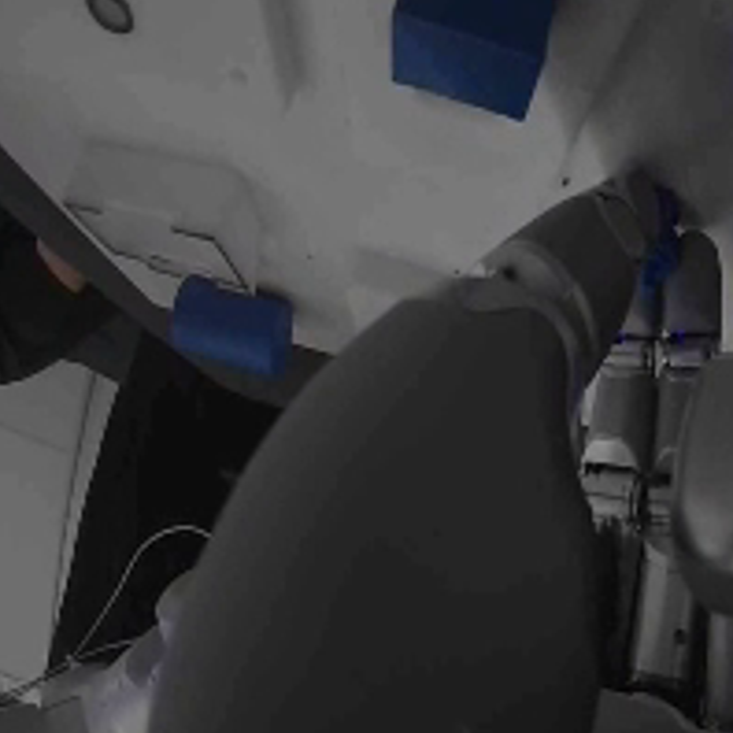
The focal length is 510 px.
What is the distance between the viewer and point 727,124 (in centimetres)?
8.0

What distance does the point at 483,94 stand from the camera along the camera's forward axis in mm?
68

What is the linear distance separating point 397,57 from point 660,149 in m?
0.067

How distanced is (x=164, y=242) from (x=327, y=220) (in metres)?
0.064

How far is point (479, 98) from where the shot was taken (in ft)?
0.228

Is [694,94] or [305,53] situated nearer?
[694,94]

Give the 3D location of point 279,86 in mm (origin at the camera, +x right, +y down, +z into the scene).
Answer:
(-22, -50, 111)

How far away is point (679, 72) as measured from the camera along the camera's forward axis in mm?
77

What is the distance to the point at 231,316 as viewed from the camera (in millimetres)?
255

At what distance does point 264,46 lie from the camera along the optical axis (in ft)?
0.328

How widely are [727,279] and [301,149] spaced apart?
0.133m

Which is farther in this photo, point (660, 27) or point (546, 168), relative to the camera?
point (546, 168)

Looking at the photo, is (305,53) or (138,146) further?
(138,146)

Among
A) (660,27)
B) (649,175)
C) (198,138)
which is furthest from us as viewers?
(198,138)

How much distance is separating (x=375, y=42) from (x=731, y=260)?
0.358 feet

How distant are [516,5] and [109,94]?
137 millimetres

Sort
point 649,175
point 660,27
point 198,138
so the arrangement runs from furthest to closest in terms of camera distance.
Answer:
point 198,138 → point 649,175 → point 660,27

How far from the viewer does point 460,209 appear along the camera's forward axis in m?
0.145

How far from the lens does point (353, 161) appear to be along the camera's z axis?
143 millimetres

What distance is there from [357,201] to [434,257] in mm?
33

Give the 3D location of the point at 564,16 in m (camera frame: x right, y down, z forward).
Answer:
(0.029, -0.047, 0.070)

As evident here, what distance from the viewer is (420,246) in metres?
0.174

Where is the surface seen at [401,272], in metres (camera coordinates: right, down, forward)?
(0.013, -0.028, 0.187)
